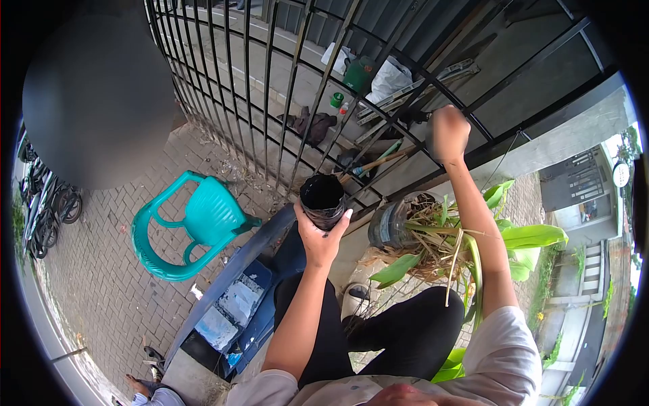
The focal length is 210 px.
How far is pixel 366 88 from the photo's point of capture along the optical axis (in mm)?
1641

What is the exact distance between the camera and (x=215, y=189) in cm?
127.5

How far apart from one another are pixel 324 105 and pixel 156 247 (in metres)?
1.997

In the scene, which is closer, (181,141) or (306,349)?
(306,349)

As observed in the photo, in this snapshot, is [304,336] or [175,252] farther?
[175,252]

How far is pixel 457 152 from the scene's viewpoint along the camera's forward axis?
0.353 meters

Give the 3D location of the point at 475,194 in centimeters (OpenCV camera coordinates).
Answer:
(29.2, -2.4, 34.2)

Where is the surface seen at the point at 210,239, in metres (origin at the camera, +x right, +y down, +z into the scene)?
(-0.790, 0.220, 1.208)

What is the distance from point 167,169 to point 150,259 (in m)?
1.168

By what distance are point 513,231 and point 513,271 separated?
0.192 meters

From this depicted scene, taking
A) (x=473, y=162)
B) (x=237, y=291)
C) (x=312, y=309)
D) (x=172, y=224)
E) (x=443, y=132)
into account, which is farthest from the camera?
(x=237, y=291)

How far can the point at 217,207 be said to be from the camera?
125.1 centimetres

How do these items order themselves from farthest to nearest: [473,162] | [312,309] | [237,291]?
[237,291], [473,162], [312,309]

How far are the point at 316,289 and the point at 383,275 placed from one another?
0.150m

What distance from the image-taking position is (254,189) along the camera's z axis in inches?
67.52

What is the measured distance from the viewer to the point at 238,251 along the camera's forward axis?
1.534 m

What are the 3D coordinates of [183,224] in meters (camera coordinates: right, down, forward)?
(-1.009, 0.127, 1.172)

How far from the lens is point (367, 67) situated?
1.525 metres

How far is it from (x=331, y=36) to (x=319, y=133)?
3.687ft

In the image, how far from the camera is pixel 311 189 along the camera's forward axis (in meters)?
0.401

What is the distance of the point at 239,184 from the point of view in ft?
5.589

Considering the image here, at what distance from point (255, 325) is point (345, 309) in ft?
3.082
